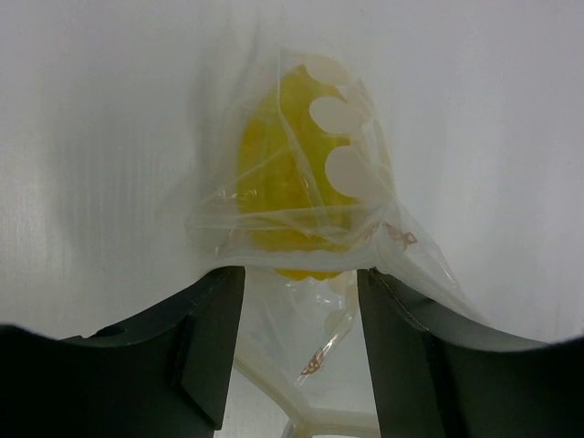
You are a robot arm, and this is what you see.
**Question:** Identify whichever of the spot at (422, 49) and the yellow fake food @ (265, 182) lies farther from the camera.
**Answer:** The spot at (422, 49)

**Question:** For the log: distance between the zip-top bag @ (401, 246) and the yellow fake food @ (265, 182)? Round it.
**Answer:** Roughly 12 cm

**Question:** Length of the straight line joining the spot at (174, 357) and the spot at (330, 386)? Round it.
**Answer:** Roughly 16 cm

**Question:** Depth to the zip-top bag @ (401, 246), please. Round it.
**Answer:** Roughly 23 cm

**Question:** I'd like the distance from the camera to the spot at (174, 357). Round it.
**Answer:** Roughly 7 cm

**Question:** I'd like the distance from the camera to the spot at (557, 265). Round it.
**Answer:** Roughly 34 cm

